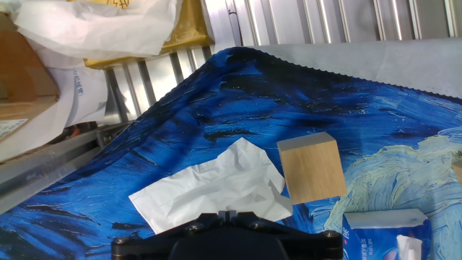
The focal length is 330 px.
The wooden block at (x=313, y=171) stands 57 millimeters high.
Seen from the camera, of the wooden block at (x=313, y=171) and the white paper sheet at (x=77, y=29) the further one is the wooden block.
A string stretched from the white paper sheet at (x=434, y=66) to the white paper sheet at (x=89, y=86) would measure 400 millimeters.
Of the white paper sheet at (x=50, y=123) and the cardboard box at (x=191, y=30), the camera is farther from the white paper sheet.
